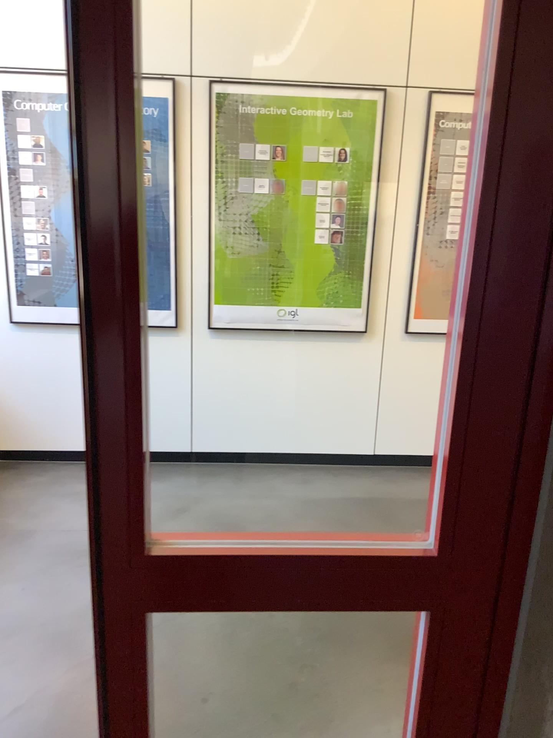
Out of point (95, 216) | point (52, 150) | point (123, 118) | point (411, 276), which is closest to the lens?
point (123, 118)

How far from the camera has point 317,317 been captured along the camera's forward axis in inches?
137

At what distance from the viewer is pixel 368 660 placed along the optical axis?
2170 millimetres

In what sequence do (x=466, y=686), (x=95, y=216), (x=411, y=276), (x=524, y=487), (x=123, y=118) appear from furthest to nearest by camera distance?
(x=411, y=276) → (x=466, y=686) → (x=524, y=487) → (x=95, y=216) → (x=123, y=118)

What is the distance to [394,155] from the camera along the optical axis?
130 inches

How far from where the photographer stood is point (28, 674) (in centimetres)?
203

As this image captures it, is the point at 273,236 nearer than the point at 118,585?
No

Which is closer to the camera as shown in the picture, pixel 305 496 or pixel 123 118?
pixel 123 118

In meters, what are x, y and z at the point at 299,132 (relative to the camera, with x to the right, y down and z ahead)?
(0.13, -1.21, 3.24)

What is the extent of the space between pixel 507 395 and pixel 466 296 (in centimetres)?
14

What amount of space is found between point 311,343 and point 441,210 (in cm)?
103

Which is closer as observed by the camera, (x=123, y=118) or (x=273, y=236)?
(x=123, y=118)

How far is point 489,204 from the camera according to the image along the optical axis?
73 centimetres

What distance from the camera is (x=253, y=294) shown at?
342 centimetres

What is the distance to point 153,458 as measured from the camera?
354 cm

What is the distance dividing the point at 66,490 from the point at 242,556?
2.69 metres

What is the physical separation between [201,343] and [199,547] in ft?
8.52

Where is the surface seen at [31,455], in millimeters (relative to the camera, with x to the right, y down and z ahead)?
(-1445, 560, 3631)

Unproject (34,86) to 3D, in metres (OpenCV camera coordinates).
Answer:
(-1.22, -1.39, 3.10)

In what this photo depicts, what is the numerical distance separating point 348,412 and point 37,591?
1.96m

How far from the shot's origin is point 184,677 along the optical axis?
2.05m

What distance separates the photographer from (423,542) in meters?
0.90

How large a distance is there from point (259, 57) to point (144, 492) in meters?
2.46
